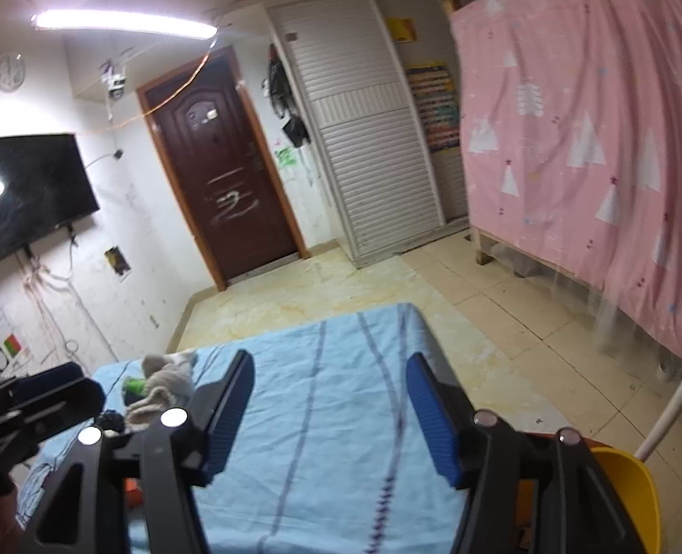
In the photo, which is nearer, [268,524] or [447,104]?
[268,524]

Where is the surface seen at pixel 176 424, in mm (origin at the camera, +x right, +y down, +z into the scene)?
(-43, 39, 66)

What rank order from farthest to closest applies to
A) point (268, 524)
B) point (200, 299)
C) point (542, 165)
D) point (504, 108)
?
1. point (200, 299)
2. point (504, 108)
3. point (542, 165)
4. point (268, 524)

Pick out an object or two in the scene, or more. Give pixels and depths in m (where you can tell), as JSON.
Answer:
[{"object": "yellow bin", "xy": [634, 490]}, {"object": "beige wad", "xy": [167, 372], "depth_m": 0.288}, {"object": "white metal chair", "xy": [674, 400]}]

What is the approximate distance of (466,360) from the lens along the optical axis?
1.183 meters

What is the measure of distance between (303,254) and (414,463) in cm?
260.5

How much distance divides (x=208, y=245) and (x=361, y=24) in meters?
2.212

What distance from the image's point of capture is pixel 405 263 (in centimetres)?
209.5

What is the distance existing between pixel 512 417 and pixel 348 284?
55.27 inches

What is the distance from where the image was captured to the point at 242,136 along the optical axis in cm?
235.3

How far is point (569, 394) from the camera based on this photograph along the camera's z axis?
83.0 centimetres

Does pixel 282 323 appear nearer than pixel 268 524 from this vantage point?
No

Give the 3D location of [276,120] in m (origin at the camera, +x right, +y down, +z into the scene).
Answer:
(-0.516, -1.284, 2.253)

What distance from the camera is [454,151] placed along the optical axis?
2.096m

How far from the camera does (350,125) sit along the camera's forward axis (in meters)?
1.851

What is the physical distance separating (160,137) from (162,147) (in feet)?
0.339

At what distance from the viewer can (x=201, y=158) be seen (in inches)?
91.31

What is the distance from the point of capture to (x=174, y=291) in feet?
7.632
